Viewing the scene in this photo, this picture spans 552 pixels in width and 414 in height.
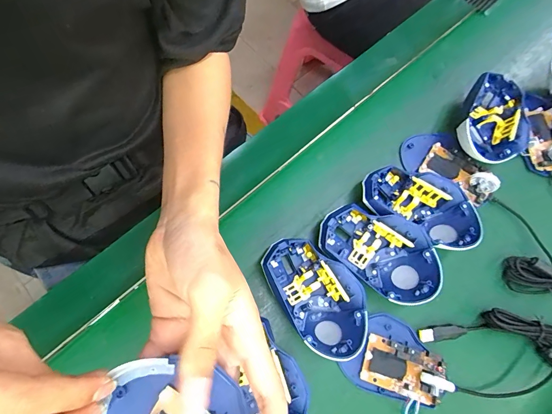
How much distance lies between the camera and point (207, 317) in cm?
17.0

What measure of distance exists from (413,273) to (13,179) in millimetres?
379

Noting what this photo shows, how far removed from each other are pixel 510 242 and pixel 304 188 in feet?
0.762

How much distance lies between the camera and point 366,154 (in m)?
0.402

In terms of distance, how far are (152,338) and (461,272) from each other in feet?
1.118

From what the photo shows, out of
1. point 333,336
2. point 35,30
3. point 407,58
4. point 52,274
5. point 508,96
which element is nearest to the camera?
point 35,30

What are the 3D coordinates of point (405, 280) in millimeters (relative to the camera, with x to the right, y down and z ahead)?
(131, 75, 340)

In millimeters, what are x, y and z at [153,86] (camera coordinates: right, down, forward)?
(-125, -121, 314)

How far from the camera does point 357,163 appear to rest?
396 millimetres

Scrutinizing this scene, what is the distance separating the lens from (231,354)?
19.9 centimetres

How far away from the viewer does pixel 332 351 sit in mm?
300

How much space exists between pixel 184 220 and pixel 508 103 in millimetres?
409

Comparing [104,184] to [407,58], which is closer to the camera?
[104,184]

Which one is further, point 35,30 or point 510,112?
point 510,112

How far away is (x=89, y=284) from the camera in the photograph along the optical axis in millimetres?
317

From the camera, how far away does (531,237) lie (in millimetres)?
379

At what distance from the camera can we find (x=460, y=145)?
39.2cm

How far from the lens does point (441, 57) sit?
44.4 centimetres

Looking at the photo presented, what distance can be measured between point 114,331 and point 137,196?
0.148 meters

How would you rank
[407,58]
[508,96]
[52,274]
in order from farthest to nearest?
[407,58] > [508,96] > [52,274]

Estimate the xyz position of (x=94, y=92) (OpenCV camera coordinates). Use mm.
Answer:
(-148, -94, 250)

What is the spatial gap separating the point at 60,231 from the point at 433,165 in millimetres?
432

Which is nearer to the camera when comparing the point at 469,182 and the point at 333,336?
the point at 333,336
